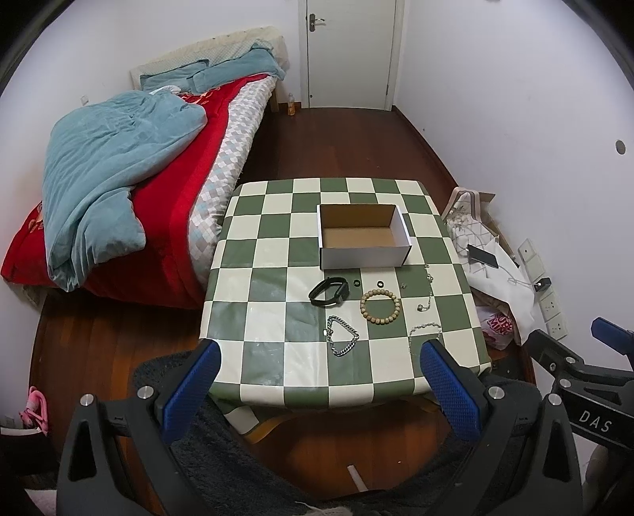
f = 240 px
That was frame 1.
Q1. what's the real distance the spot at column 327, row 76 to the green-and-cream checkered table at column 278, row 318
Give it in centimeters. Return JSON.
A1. {"result_cm": 233.1}

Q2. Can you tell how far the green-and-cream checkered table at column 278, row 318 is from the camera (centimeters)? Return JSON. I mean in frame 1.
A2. {"result_cm": 43.8}

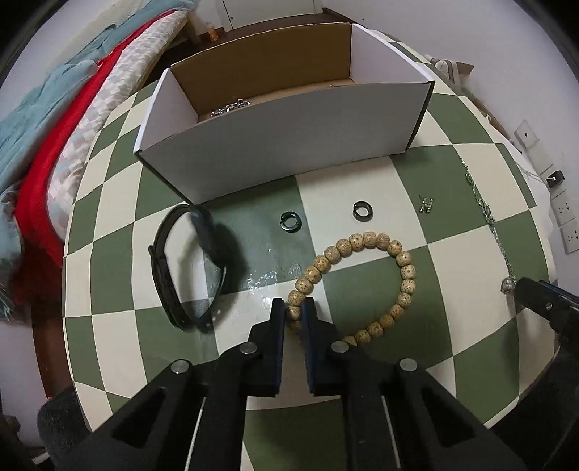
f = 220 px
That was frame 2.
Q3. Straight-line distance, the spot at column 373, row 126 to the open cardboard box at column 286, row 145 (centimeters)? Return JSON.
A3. {"result_cm": 5.7}

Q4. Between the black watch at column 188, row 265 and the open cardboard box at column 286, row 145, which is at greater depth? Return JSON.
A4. {"result": "black watch"}

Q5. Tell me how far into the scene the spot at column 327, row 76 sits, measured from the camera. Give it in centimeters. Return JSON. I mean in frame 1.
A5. {"result_cm": 176.6}

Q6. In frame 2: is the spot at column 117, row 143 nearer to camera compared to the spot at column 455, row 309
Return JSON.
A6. {"result": false}

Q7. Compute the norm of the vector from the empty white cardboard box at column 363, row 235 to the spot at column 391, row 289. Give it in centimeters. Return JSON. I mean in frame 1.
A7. {"result_cm": 14.4}

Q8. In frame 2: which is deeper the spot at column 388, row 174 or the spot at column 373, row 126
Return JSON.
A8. {"result": "spot at column 388, row 174"}

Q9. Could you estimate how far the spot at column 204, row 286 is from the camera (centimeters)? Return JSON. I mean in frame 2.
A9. {"result_cm": 14.0}

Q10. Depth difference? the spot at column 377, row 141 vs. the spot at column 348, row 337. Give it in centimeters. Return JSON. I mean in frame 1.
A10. {"result_cm": 124.0}

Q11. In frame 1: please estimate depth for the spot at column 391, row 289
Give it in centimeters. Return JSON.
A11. {"result_cm": 47.2}

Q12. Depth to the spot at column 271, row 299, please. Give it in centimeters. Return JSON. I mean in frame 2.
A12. {"result_cm": 13.2}

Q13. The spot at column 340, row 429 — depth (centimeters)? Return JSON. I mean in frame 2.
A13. {"result_cm": 10.2}

